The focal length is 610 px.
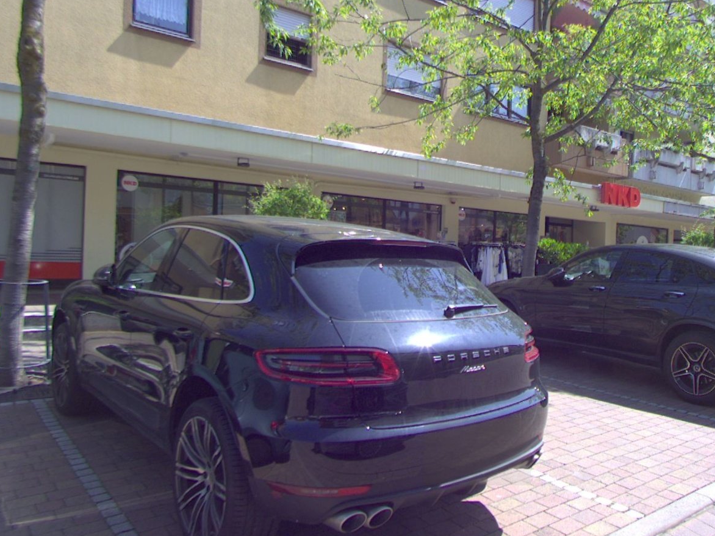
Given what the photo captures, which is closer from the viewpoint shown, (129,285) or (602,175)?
(129,285)

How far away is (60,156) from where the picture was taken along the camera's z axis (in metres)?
11.6

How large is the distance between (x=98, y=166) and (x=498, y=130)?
11051 millimetres

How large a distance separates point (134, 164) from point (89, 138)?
1.45 meters

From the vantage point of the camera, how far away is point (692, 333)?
19.6ft

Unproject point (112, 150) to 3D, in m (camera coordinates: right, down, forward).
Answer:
(-4.63, -2.17, 12.06)

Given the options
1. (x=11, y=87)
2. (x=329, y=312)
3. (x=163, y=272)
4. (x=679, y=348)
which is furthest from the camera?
(x=11, y=87)

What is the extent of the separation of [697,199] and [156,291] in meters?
26.4

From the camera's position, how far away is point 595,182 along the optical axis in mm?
20604

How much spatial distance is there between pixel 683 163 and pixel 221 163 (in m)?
17.9

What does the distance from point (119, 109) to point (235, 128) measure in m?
1.94

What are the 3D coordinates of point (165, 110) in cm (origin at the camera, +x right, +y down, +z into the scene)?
(-381, -307, 1257)

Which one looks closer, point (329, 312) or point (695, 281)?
point (329, 312)

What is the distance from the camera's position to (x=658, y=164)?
21.5 m

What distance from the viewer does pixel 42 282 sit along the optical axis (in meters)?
6.18

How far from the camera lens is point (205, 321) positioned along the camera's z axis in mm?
3118

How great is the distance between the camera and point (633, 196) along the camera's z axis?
58.8 ft

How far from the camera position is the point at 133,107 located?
10.2 metres

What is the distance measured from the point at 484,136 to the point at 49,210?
1137 centimetres

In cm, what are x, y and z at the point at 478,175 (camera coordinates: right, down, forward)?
(298, -218, 1460)

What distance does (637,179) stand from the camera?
2195 centimetres

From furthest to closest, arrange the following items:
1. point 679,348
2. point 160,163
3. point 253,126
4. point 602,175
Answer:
point 602,175, point 253,126, point 160,163, point 679,348

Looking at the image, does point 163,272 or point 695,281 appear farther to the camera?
point 695,281
